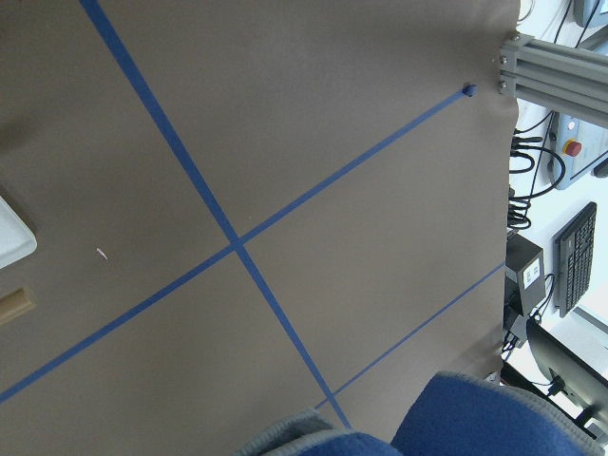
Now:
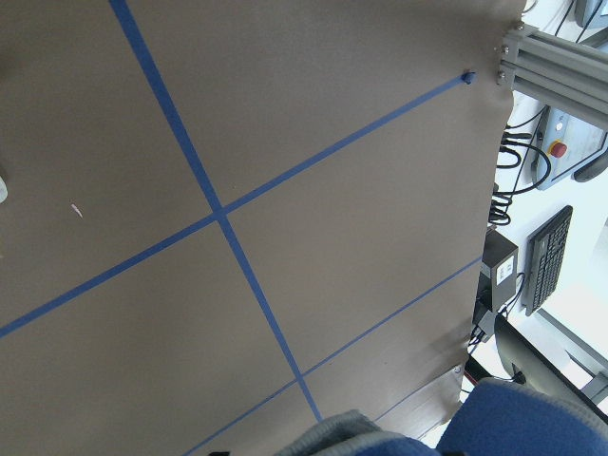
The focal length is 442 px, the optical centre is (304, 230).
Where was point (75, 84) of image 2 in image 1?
[92, 138]
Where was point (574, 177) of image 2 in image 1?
[594, 173]
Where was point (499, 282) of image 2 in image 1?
[527, 286]
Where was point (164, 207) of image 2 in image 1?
[184, 243]
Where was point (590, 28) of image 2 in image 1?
[590, 28]
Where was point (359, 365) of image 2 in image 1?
[389, 380]
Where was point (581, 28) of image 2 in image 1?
[582, 28]
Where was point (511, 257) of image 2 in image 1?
[537, 260]
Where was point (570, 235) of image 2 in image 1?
[596, 232]
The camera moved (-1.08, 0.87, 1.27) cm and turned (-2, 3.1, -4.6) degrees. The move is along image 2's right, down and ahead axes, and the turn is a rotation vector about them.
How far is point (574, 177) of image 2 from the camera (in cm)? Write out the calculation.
In image 1: (594, 173)
Lens distortion: small
Corrected for the turn = (594, 173) rotated by (2, -3.1, 4.6) degrees = (566, 181)
Shift in x = 566 - 574 = -8 px, too small to triangulate
Depth by eye ≈ 106.2 cm
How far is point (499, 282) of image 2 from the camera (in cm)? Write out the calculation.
In image 1: (527, 286)
Lens distortion: small
Corrected for the turn = (527, 286) rotated by (2, -3.1, 4.6) degrees = (493, 285)
Shift in x = 493 - 499 = -6 px, too small to triangulate
Depth by eye ≈ 104.3 cm
